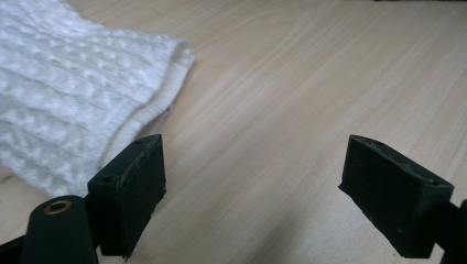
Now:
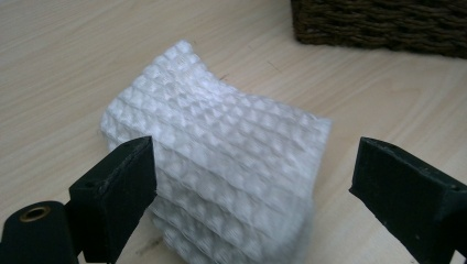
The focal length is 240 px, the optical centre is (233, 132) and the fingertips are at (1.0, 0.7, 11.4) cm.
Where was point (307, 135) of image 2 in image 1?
[155, 51]
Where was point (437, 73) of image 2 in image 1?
[310, 8]
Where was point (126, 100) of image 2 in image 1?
out of view
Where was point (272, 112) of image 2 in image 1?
[127, 37]
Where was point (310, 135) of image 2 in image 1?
[157, 50]
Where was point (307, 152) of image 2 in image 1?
[155, 66]
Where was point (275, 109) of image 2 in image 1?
[133, 35]
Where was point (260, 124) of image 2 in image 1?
[111, 47]
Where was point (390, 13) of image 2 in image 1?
out of view
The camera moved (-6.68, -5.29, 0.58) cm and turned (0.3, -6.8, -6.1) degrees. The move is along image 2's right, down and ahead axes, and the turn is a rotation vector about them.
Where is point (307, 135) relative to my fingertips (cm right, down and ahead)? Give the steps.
In image 1: (155, 51)
Lens distortion: small
Without the rotation = (155, 51) rotated by (-0.3, 6.8, 6.1) degrees = (194, 49)
Disparity in x = 194 - 307 = -113 px
Pixels from centre = 194 - 233 = -39 px
Depth = (focal length * move right - pixels from centre * move ahead) / disparity = (240 * (-6.68) - (-39) * 0.58) / (-113) = (-1603.2 - (-22.62)) / (-113) = -1580.58 / (-113) = 14.0 cm
Right of the camera = (x - centre x) * depth / focal length = (307 - 233) * 14.0 / 240 = 4.3 cm
Down from the camera = (y - centre y) * depth / focal length = (135 - 132) * 14.0 / 240 = 0.2 cm
From the fingertips = (right, down, depth) - fingertips = (4.3, 0.2, 14.0) - (1.0, 0.7, 11.4) = (3.3, -0.5, 2.6) cm
Between the fingers? no
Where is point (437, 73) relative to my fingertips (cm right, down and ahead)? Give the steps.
In image 1: (310, 8)
Lens distortion: small
Without the rotation = (310, 8) rotated by (-0.3, 6.8, 6.1) degrees = (356, 14)
Disparity in x = 356 - 437 = -81 px
Pixels from centre = 356 - 233 = 123 px
Depth = (focal length * move right - pixels from centre * move ahead) / disparity = (240 * (-6.68) - 123 * 0.58) / (-81) = (-1603.2 - 71.34) / (-81) = -1674.54 / (-81) = 20.7 cm
Right of the camera ≈ 17.8 cm
Down from the camera ≈ -5.1 cm
From the fingertips = (right, down, depth) - fingertips = (17.8, -5.1, 20.7) - (1.0, 0.7, 11.4) = (16.8, -5.8, 9.3) cm
Between the fingers? no
